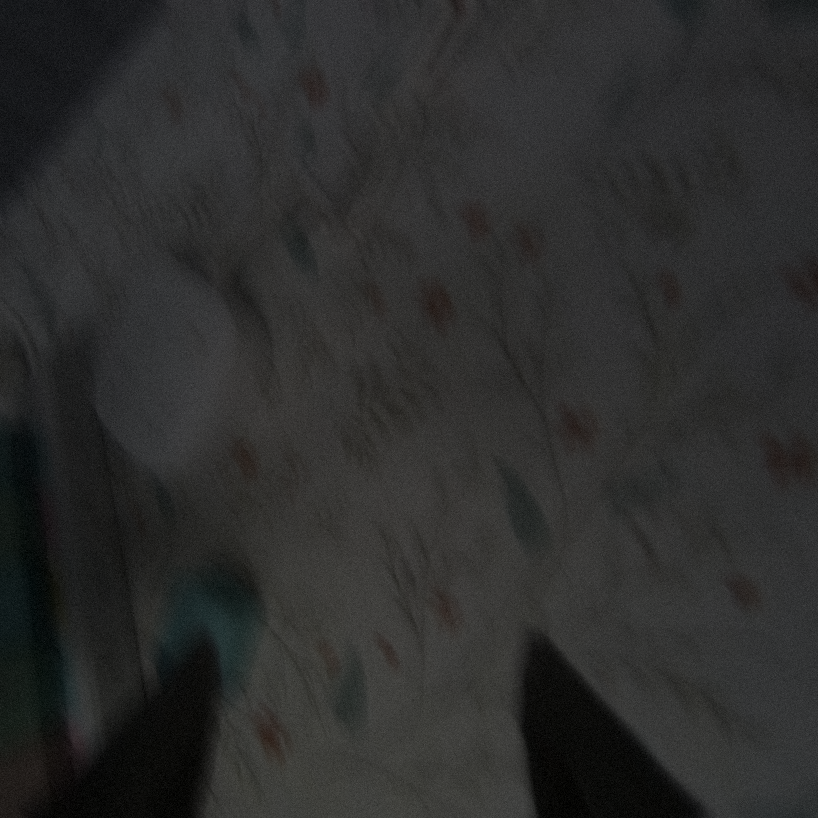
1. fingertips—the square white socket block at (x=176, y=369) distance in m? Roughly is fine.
Around 0.19 meters to the square white socket block at (x=176, y=369).
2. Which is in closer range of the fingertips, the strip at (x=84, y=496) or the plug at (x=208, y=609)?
Should be the plug.
